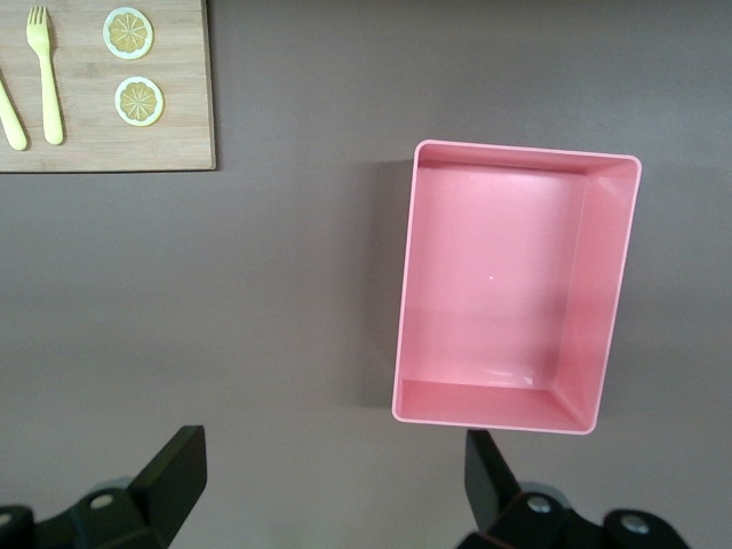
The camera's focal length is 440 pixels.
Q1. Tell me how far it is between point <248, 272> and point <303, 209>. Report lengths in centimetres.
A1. 11.4 centimeters

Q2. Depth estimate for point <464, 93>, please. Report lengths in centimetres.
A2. 55.3 centimeters

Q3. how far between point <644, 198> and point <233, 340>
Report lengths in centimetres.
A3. 57.9 centimeters

